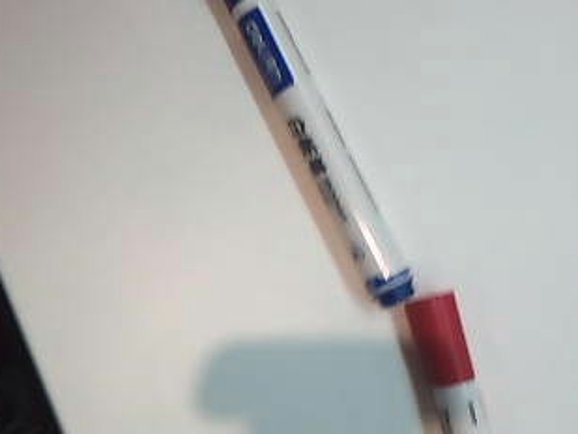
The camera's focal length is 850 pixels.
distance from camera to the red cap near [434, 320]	284 mm.
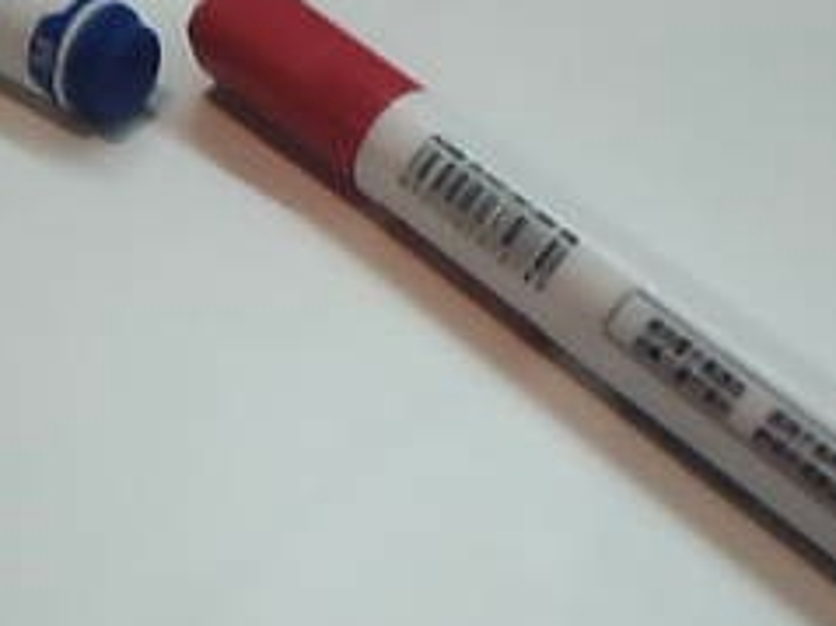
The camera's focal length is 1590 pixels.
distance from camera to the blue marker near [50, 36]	205 mm.
